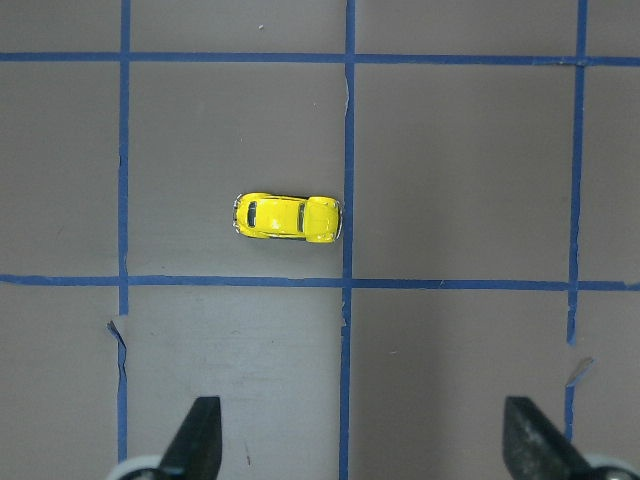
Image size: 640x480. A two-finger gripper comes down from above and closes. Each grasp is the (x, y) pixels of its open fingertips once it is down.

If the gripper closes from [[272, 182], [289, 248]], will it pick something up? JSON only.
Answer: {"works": true}

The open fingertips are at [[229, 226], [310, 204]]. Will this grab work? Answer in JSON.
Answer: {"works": false, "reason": "finger_hits_object"}

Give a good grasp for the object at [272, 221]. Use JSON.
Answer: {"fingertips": [[286, 247], [290, 187]]}

